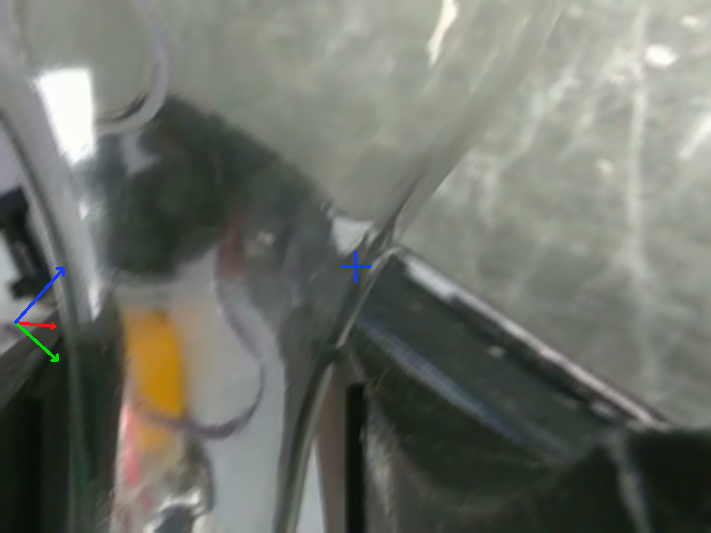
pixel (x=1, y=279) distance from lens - 49 cm
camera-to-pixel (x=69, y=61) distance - 9 cm
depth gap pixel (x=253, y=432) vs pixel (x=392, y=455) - 4 cm
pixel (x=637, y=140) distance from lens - 29 cm
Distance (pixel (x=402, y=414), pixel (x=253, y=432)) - 3 cm
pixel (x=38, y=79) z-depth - 9 cm
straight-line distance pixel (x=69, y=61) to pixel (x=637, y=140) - 24 cm
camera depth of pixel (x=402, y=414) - 9 cm
